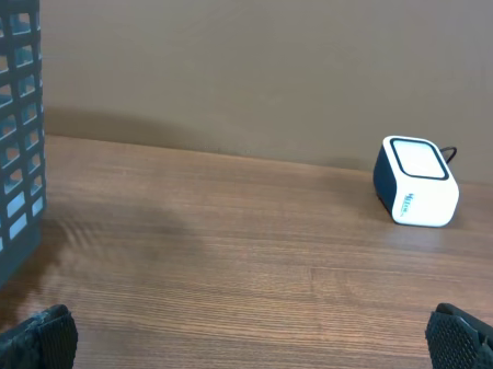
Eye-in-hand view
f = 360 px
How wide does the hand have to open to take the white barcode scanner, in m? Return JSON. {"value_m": 0.113}
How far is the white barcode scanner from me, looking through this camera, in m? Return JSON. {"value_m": 0.470}
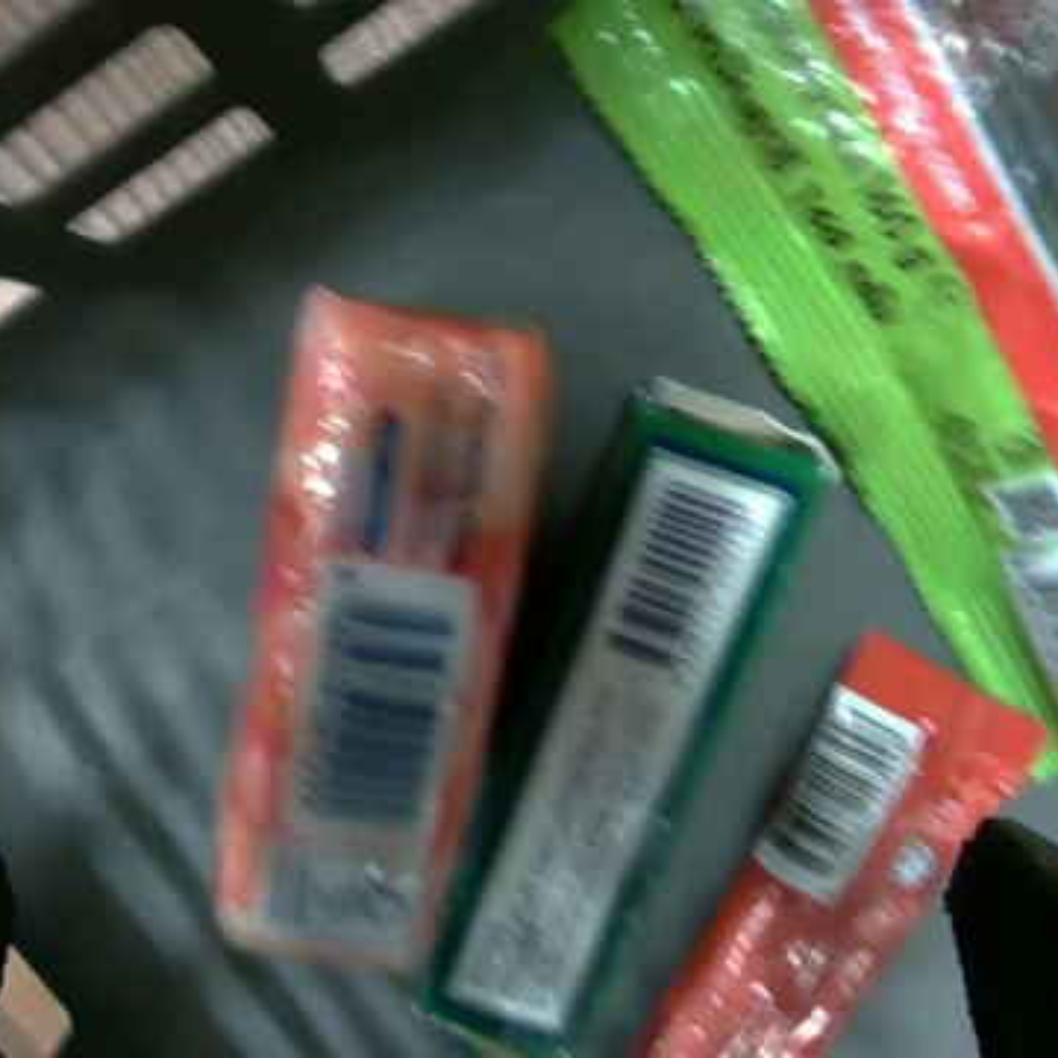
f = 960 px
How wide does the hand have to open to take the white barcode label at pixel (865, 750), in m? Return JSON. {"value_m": 0.015}
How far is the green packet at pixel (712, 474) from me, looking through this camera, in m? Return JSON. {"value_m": 0.117}
